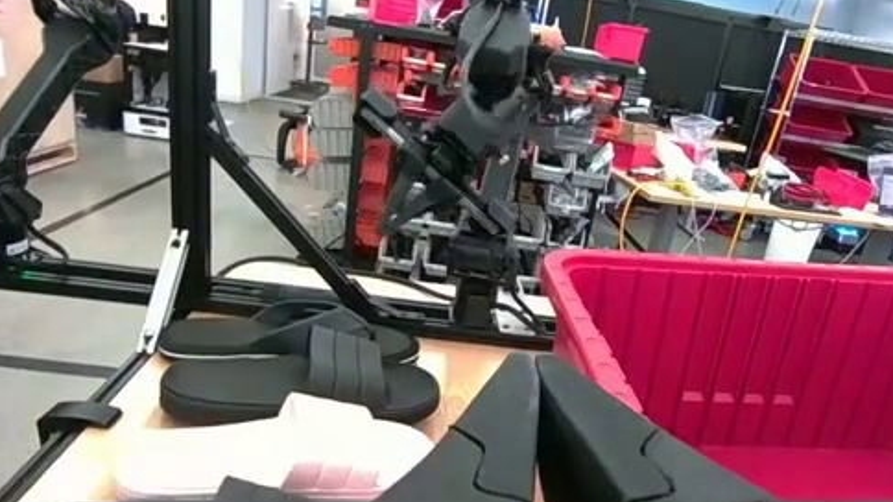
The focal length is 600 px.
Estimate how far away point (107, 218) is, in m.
3.150
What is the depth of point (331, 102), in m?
2.734
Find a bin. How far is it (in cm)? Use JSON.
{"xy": [858, 381], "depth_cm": 59.8}
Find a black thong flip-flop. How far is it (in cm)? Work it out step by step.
Position in the image: (235, 390)
Opposite edges: (163, 374), (430, 374)
Size in pixels = 430 − 163 = 267 px
Actual size ≈ 26.5 cm
Distance from the camera = focal length × actual size / size in pixels = 600 × 26.5 / 267 = 59.6 cm
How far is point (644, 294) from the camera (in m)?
0.546
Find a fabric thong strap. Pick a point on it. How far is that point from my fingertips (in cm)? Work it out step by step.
Where the fingertips would meet: at (531, 376), depth ≈ 10.9 cm
Fabric thong strap: at (345, 379), depth ≈ 57.9 cm
Forward = object depth − fingertip depth = 57.9 − 10.9 = 47.0 cm
Right of the fingertips ≈ -13.4 cm
Down from the fingertips ≈ 8.3 cm
Distance = √(forward² + right² + down²) = √(47.0² + (-13.4)² + 8.3²) = 49.6 cm
